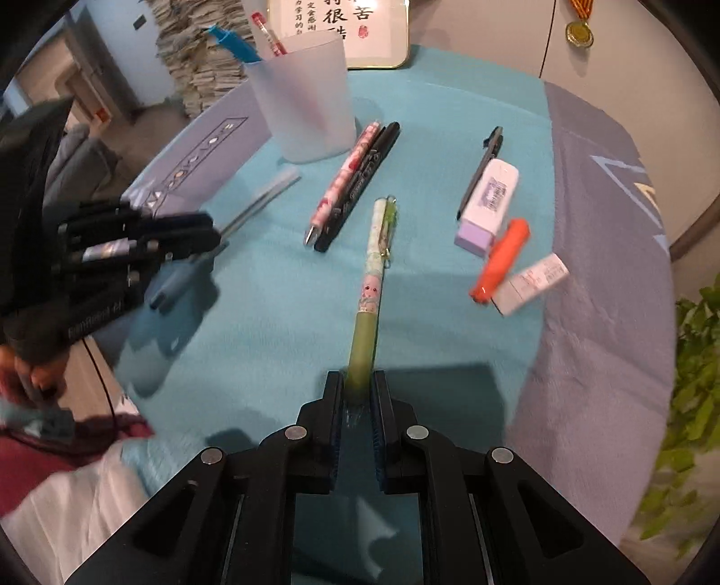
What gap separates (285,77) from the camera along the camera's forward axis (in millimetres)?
122

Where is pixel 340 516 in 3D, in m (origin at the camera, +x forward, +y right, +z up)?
(0.107, -0.008, -0.102)

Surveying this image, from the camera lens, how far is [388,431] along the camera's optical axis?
8.0 cm

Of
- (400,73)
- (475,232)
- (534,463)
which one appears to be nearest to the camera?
(534,463)

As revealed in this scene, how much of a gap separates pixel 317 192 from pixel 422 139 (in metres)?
0.100

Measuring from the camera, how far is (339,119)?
16.6 cm

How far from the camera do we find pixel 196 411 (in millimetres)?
133

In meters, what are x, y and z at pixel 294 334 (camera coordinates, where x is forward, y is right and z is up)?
(0.145, -0.034, -0.014)

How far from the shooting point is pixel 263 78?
12.1 centimetres

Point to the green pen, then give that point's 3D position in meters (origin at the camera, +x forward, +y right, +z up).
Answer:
[375,275], at (0.146, 0.010, 0.017)

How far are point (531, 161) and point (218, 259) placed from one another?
25.7 centimetres

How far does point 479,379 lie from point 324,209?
0.132 meters

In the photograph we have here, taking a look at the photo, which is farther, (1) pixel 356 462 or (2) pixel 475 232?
(2) pixel 475 232

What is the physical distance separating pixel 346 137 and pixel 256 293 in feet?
0.443

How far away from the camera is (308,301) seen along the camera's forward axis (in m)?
0.151

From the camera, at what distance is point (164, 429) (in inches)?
5.12

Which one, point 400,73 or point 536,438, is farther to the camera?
point 400,73

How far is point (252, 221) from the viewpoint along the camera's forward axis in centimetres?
17.8
